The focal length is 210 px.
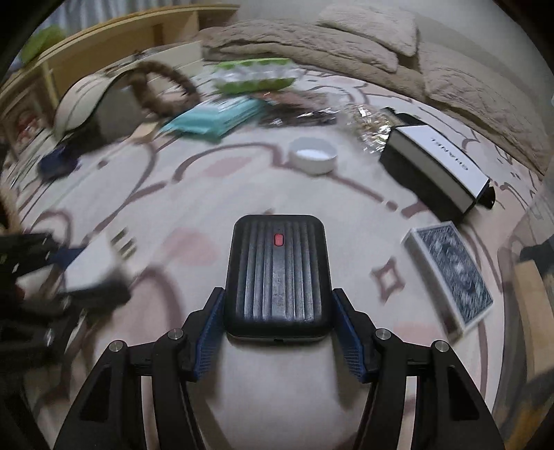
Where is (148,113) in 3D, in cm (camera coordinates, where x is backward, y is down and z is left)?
(-28.7, -22.6, 23.7)

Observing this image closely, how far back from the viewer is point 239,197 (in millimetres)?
173

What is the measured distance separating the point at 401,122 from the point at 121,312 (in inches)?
13.97

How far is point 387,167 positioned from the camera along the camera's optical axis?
0.205 meters

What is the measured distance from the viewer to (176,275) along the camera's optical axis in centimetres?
12.9

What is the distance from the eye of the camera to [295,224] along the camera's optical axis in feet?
0.426

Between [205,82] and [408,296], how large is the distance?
0.586 metres

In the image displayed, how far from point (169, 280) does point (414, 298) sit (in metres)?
0.167

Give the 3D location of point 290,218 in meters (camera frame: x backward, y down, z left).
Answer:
(-0.134, -0.012, -0.007)

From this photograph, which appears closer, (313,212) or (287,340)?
(287,340)

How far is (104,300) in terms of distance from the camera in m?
0.098

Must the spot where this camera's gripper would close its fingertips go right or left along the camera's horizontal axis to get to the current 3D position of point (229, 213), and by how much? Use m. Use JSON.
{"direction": "left", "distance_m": 0.040}

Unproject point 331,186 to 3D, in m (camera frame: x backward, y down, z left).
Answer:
(-0.186, -0.047, -0.048)

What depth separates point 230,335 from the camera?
0.359ft

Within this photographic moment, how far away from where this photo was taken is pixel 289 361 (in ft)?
0.333

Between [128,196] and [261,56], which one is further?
[261,56]

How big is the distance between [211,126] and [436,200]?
0.870 ft

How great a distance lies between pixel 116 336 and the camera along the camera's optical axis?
0.099 meters

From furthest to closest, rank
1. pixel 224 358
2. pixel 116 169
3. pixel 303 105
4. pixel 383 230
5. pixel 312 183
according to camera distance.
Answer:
1. pixel 303 105
2. pixel 116 169
3. pixel 312 183
4. pixel 383 230
5. pixel 224 358

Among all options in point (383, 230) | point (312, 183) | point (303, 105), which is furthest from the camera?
point (303, 105)

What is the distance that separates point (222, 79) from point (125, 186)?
194mm

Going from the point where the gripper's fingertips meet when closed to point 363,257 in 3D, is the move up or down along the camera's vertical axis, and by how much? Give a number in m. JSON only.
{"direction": "up", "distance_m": 0.023}

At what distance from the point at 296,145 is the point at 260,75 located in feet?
0.503

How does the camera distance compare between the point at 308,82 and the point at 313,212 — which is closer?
the point at 313,212

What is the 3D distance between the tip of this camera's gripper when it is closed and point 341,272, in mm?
43

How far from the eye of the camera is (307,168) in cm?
19.3

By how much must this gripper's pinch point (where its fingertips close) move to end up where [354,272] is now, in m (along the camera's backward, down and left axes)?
(-0.007, -0.014, -0.049)
